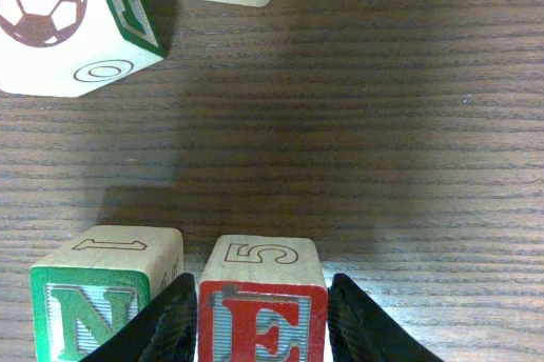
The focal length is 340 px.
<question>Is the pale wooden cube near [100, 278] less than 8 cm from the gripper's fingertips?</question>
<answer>yep</answer>
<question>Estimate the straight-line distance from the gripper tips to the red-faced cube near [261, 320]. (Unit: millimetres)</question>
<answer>approx 18 mm</answer>
